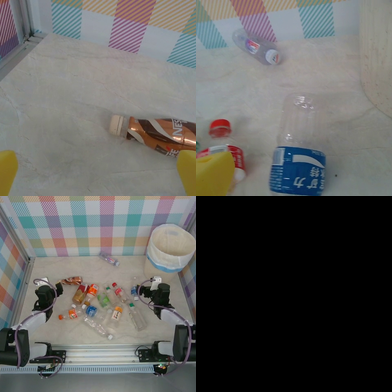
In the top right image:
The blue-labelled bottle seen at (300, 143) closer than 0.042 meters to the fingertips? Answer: no
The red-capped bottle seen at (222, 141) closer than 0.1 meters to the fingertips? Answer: no
